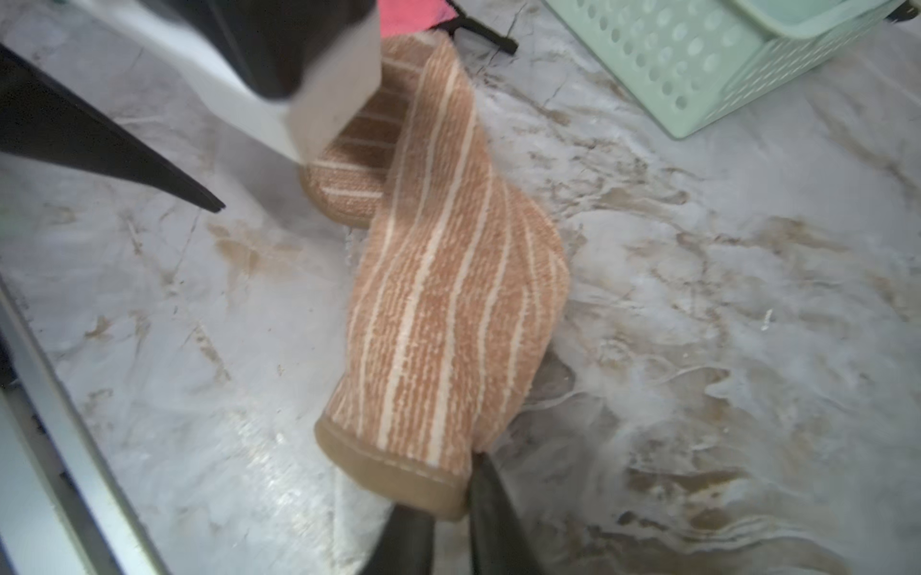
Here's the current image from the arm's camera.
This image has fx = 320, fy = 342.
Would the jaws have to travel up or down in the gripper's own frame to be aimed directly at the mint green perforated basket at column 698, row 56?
up
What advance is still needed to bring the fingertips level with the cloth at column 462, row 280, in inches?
1.4 in
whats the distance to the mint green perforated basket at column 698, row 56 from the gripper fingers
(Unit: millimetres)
273 mm
